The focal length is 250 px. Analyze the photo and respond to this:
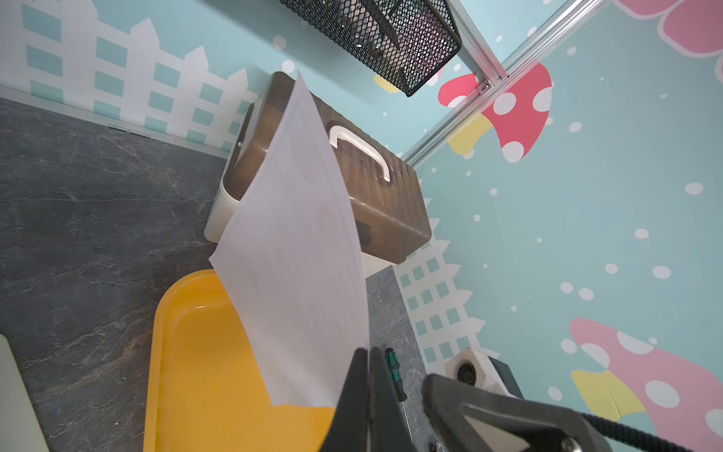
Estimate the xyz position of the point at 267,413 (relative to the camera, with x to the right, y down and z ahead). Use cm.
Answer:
(-12.9, 24.3, 33.8)

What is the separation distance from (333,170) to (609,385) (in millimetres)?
582

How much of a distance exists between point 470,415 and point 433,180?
0.622 m

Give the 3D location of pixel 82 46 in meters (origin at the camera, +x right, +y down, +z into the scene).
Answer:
(-0.375, -0.214, 0.335)

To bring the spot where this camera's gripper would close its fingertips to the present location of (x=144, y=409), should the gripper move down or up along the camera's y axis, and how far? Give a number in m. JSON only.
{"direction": "down", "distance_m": 0.140}

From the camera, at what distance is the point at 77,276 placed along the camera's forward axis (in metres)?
0.286

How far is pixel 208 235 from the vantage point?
38.7 centimetres

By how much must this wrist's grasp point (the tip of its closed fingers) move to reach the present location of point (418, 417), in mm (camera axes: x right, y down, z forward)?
(106, 318, 406)

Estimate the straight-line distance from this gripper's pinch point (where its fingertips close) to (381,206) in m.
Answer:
0.290

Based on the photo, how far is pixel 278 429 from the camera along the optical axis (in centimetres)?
33.7

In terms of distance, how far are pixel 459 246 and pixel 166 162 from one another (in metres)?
0.610

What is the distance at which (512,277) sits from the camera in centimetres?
52.5

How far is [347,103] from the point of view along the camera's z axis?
0.535 meters

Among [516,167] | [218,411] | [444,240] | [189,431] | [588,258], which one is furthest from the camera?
[444,240]

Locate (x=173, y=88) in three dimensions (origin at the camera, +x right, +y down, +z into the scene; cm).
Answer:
(-31.1, -19.9, 41.1)

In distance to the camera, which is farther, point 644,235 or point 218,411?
point 644,235

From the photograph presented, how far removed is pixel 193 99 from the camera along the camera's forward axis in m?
0.433

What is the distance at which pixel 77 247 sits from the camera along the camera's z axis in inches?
11.72

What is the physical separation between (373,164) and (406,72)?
0.142m

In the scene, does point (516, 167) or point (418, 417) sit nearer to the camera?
point (418, 417)

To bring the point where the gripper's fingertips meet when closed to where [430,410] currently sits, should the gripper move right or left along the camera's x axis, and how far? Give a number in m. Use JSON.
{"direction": "right", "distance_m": 0.025}

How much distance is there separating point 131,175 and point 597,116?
77.3cm

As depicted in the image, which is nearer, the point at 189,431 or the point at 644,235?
the point at 189,431

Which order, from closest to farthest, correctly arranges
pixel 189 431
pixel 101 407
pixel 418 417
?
1. pixel 101 407
2. pixel 189 431
3. pixel 418 417

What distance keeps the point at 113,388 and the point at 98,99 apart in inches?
15.37

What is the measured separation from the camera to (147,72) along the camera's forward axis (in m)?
0.381

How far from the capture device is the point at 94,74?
0.362 m
